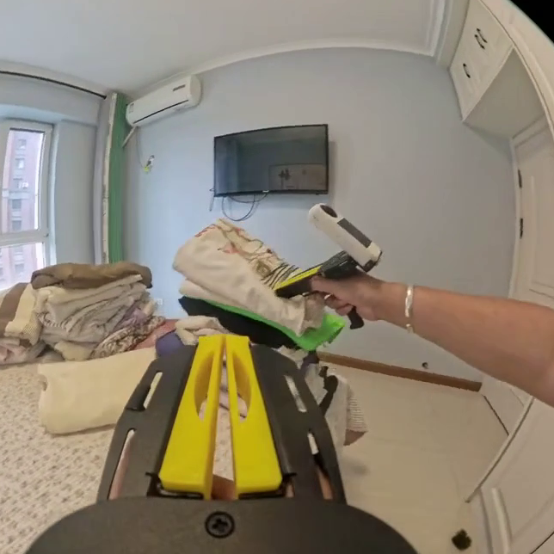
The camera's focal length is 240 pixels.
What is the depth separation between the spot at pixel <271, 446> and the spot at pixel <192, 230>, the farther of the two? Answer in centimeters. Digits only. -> 247.6
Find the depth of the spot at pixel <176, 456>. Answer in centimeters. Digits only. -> 5.3
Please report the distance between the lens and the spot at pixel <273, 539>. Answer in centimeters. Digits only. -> 3.2
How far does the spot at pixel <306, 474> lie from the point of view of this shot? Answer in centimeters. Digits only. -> 5.5
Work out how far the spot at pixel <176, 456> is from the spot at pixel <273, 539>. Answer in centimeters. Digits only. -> 3.8
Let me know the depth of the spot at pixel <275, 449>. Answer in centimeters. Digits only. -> 6.2
